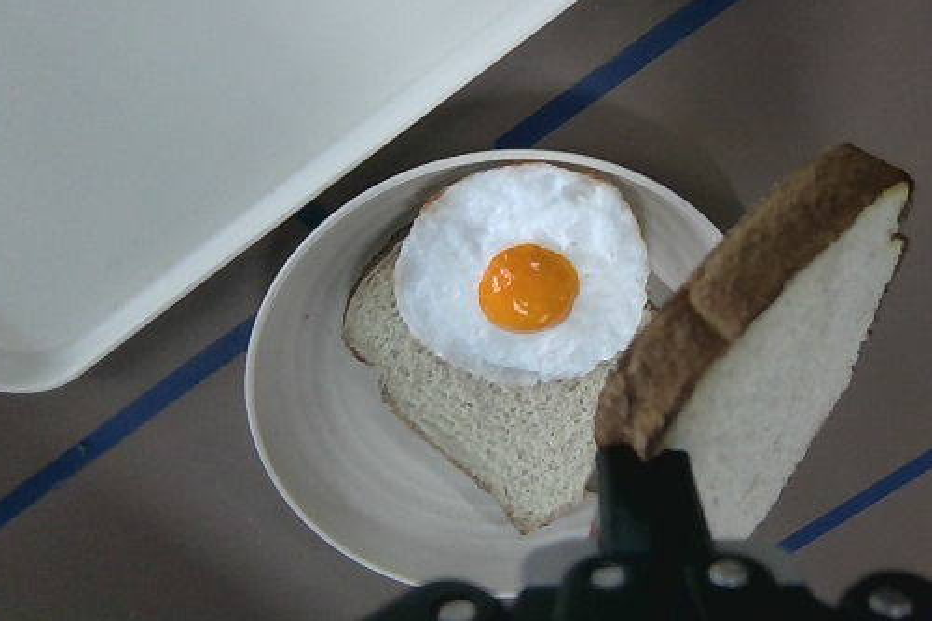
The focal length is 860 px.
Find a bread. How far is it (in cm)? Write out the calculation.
Location: (737, 372)
Opposite edges: (684, 450), (869, 155)
Size in the image = sqrt((869 - 684)^2 + (450 - 155)^2) = 348 px
Physical size: about 7.0 cm
Depth = focal length * physical size / size in the image = 860 * 7.0 / 348 = 17.3 cm
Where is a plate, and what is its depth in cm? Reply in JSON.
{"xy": [356, 474], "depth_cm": 35.4}
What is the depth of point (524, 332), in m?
0.318
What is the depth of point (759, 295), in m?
0.158
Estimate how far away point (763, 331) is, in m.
0.159
